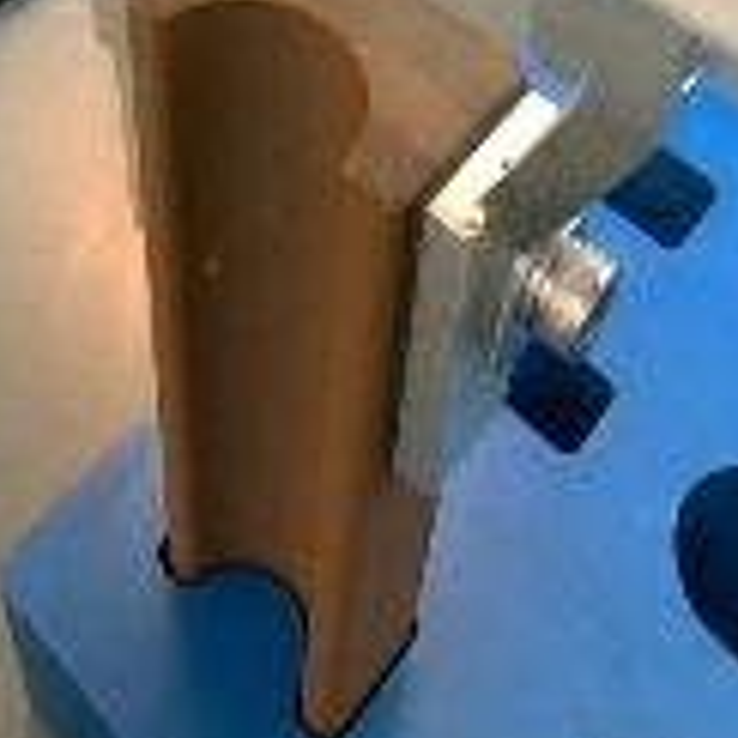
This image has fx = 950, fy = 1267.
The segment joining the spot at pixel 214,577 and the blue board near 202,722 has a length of 2.4 centimetres.
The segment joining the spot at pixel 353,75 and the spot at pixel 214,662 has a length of 9.7 centimetres.
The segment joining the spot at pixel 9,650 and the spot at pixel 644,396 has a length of 16.1 centimetres.
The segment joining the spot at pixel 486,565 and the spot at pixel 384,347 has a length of 9.2 centimetres.
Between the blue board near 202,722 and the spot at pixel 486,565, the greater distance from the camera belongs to the spot at pixel 486,565.
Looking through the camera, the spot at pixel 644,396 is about 22.9 centimetres away.
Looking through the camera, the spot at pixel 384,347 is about 11.6 centimetres away.
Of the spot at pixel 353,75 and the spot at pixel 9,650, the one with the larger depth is the spot at pixel 9,650.
